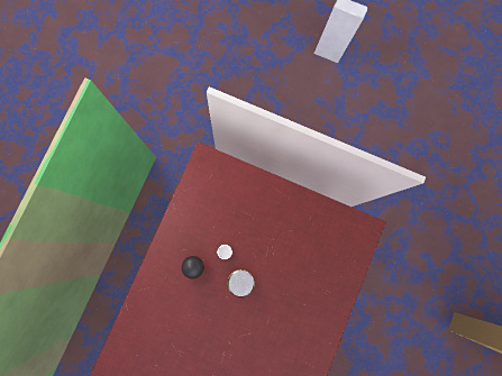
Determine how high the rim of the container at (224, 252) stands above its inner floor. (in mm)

17 millimeters.

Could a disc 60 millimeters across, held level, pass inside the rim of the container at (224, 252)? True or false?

False.

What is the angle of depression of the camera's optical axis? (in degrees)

80 deg.

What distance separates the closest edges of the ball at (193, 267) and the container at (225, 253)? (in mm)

53 millimeters.

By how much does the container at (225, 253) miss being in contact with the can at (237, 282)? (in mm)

47 millimeters.

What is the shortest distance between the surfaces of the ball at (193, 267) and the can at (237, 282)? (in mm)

83 millimeters.

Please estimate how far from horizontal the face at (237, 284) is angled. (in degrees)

0 deg.

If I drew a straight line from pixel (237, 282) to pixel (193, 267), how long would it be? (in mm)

148 millimeters.

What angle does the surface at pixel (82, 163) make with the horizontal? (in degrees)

90 deg.

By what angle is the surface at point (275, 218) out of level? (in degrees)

0 deg.

